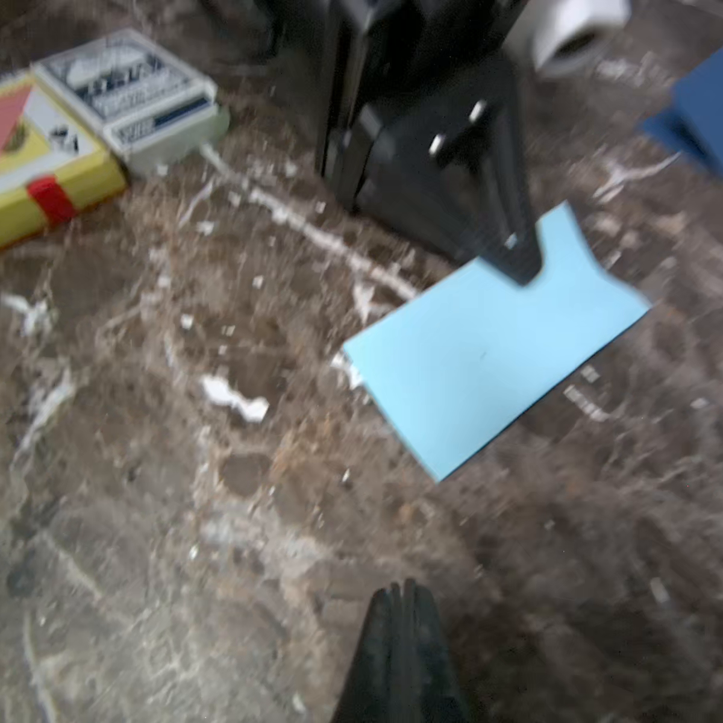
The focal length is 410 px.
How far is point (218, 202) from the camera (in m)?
0.210
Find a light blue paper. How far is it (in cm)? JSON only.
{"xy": [467, 355], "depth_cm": 16.3}
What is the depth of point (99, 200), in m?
0.206
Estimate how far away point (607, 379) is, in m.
0.164
